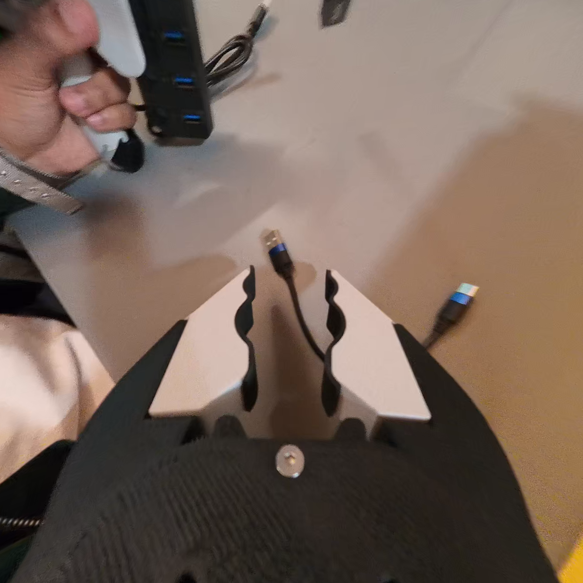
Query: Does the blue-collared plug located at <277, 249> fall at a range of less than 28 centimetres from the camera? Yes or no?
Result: Yes
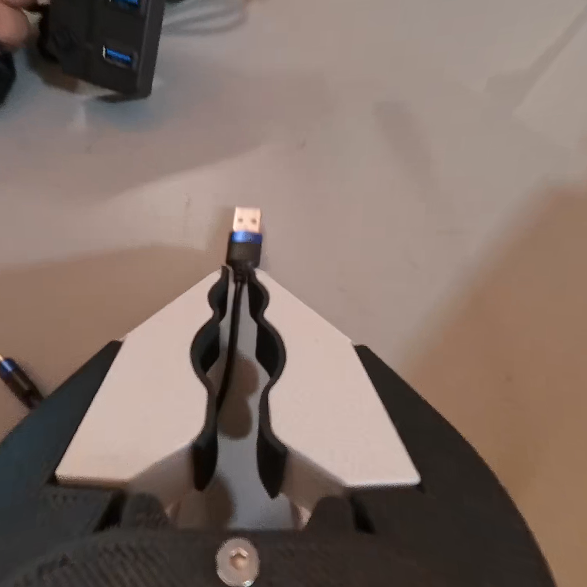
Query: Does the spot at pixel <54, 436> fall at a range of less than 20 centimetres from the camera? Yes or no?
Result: Yes
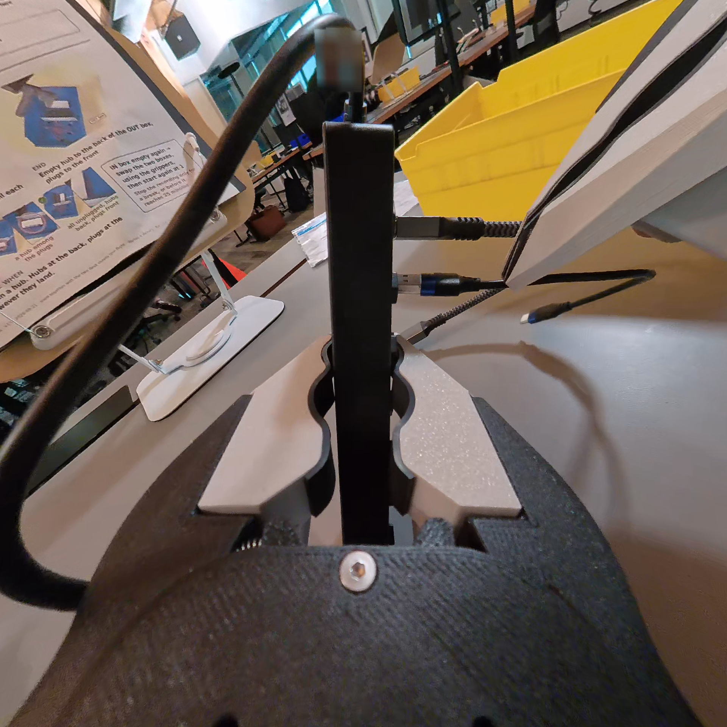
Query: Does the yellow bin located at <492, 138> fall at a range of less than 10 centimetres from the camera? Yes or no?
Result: No
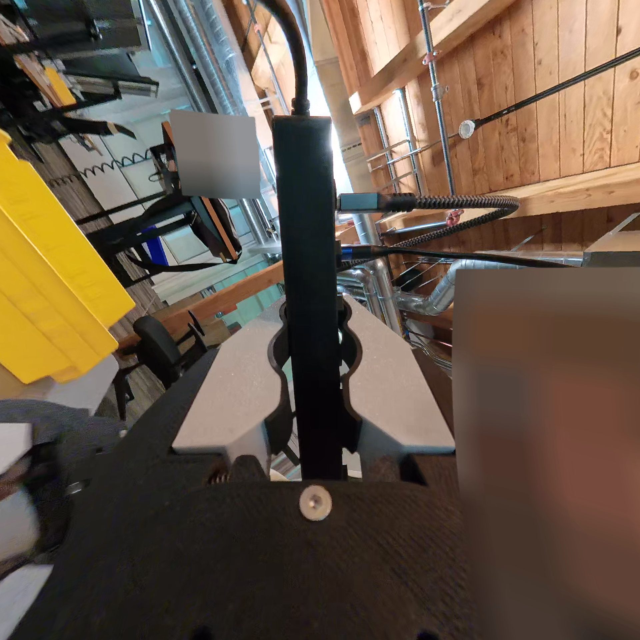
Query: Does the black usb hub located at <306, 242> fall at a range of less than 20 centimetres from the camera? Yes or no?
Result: Yes
